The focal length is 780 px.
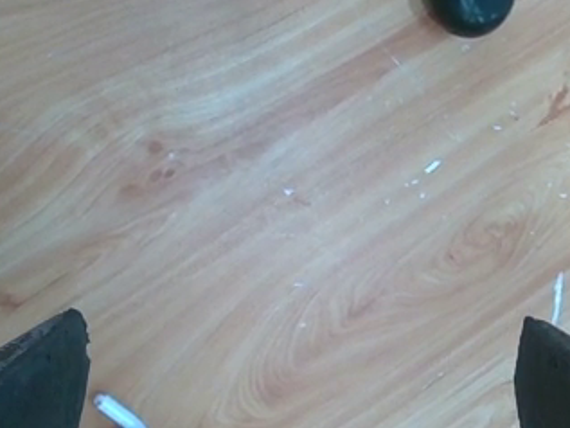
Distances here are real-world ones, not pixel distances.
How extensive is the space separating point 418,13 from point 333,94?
0.171 feet

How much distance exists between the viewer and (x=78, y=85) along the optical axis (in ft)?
0.933

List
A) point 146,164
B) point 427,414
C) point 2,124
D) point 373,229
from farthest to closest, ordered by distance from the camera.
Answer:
point 427,414 > point 373,229 > point 146,164 > point 2,124

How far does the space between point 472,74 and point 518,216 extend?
0.074 metres

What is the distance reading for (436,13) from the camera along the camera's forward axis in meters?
0.324

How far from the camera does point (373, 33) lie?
327 millimetres

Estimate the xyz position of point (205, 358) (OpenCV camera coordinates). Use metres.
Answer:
(-0.032, 0.060, 0.320)

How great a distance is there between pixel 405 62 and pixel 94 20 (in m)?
0.131

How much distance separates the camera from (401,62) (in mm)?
334

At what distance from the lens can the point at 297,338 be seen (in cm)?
33.6

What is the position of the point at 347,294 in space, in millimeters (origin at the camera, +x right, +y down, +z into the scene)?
(28, 35, 342)

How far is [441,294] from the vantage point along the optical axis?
362 mm

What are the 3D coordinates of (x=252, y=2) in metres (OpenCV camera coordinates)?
(-0.012, -0.082, 0.305)

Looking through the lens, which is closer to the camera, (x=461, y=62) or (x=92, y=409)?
(x=92, y=409)

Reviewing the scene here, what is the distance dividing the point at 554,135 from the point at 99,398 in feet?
0.790

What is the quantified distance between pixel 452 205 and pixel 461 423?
0.110 m

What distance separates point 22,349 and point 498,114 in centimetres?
28.3

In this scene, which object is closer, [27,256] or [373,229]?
[27,256]

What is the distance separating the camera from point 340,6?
32.0 centimetres

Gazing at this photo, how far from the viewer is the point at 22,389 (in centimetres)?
11.5

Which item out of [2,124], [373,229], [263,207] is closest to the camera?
[2,124]

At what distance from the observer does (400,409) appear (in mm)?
364

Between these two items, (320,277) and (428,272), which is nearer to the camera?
(320,277)
